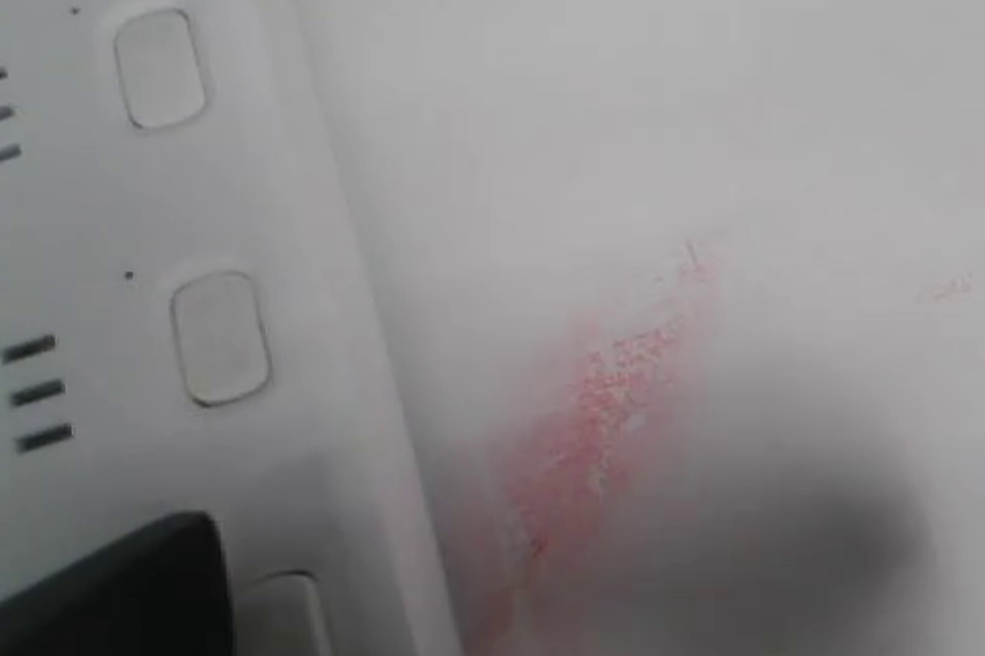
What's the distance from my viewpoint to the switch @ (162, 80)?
approximately 5.6 in

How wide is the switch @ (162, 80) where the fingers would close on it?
approximately 0.4 in

